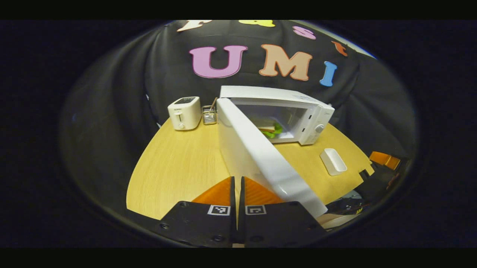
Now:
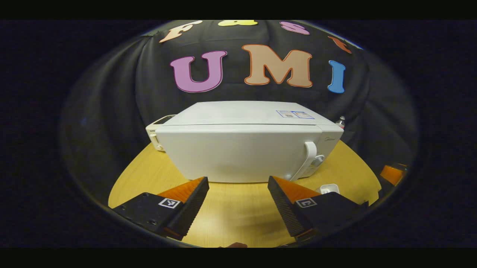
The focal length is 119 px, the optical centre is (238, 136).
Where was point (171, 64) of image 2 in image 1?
[190, 51]
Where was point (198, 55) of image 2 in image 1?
[220, 46]
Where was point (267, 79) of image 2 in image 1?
[276, 72]
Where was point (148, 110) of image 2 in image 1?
[159, 94]
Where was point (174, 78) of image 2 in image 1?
[192, 64]
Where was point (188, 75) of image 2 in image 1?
[207, 62]
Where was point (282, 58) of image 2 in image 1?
[289, 57]
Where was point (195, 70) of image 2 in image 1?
[215, 59]
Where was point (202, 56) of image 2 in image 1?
[224, 48]
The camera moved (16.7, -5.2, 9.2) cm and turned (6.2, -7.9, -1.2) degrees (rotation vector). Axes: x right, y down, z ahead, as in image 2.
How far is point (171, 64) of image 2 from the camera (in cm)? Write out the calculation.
Match in image 1: (190, 51)
Lens distortion: too large to triangulate
Estimated depth: about 43.5 cm
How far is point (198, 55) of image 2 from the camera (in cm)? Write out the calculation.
Match in image 1: (220, 46)
Lens distortion: too large to triangulate
Estimated depth: about 42.0 cm
